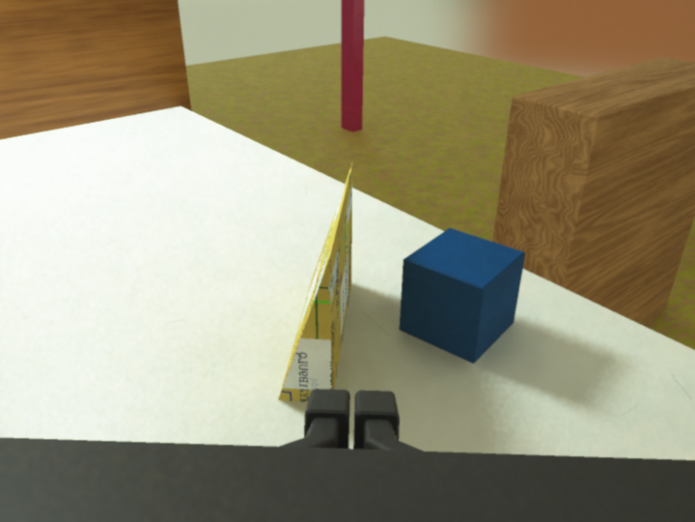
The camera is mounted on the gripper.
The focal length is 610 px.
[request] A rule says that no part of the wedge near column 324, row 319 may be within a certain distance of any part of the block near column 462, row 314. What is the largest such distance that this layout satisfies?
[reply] 1 in
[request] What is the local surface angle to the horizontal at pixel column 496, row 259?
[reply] 0 degrees
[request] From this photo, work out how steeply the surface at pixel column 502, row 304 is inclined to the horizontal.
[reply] 90 degrees
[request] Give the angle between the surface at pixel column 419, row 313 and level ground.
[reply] 90 degrees
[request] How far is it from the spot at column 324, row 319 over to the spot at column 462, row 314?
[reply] 3 in
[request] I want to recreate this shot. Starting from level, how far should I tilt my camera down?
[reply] 30 degrees
